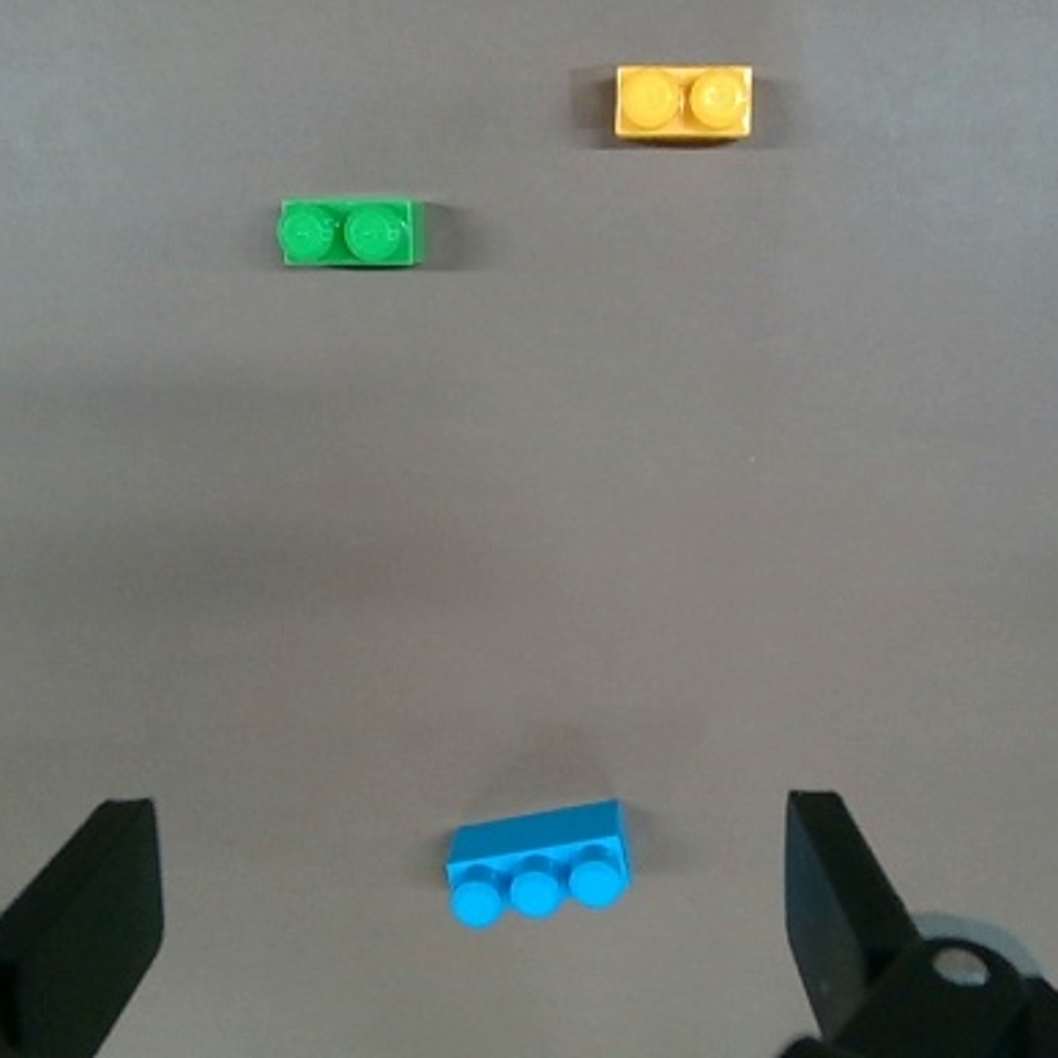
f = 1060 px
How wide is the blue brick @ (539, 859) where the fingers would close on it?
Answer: 5.3 cm
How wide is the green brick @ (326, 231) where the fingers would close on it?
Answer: 3.2 cm
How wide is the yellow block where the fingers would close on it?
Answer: 3.3 cm
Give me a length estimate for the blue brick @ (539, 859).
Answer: 9.6 cm
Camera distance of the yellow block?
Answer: 48.5 cm
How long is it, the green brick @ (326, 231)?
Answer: 6.7 cm
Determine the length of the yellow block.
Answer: 6.2 cm
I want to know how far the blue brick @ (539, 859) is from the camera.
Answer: 55.4 cm
